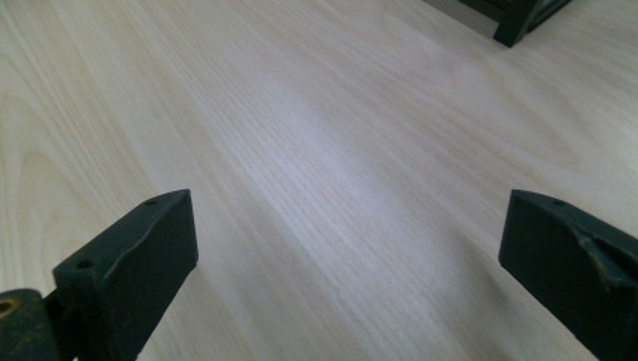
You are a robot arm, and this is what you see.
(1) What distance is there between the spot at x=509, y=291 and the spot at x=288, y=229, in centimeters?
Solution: 8.7 centimeters
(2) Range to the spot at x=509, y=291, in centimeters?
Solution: 12.0 centimeters
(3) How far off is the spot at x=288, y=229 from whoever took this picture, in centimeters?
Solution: 13.7 centimeters
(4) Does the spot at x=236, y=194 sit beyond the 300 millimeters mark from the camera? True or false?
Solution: false
